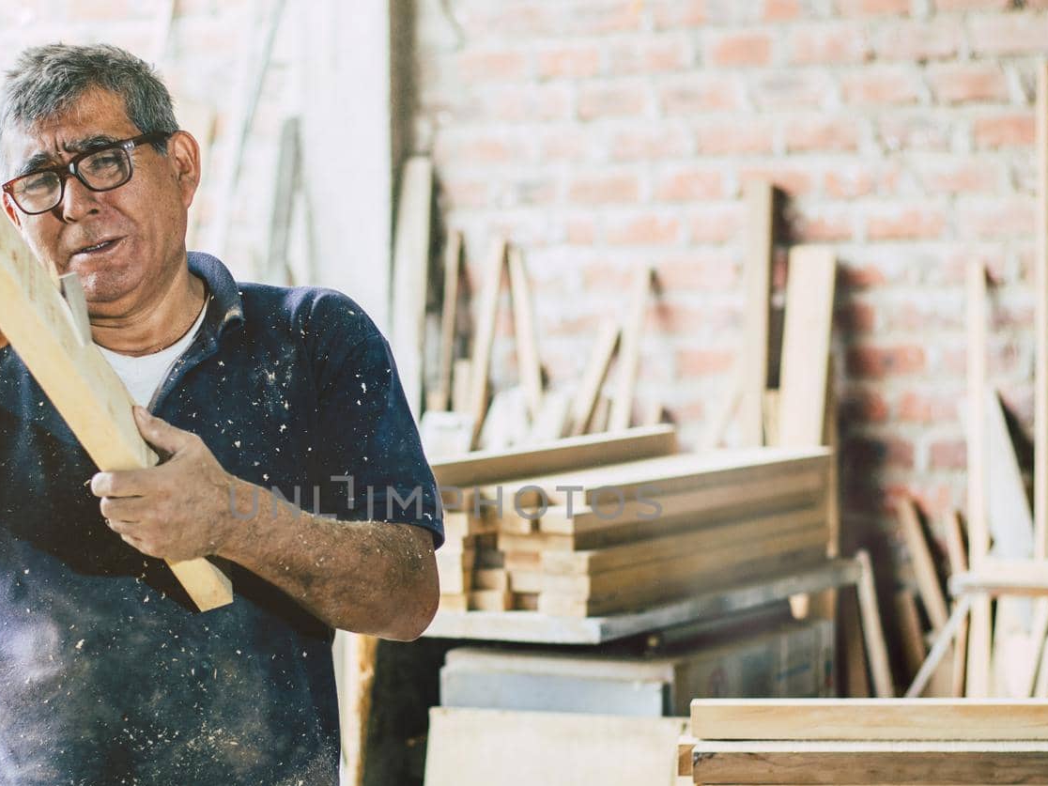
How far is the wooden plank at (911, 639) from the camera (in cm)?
445.3
